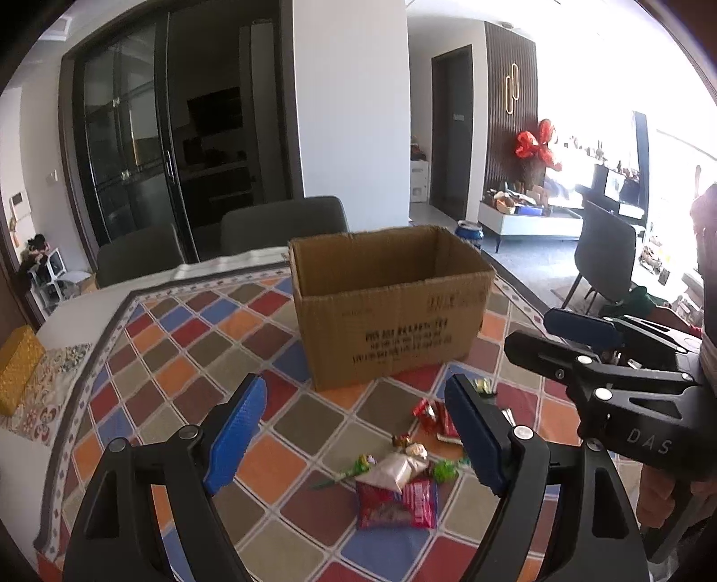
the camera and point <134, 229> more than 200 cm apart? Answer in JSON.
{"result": false}
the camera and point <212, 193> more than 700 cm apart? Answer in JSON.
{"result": false}
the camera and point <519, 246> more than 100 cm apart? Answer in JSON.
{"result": true}
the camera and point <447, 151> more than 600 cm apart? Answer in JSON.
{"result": false}
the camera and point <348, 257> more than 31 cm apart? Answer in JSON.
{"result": true}
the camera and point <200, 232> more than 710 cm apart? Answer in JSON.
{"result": false}
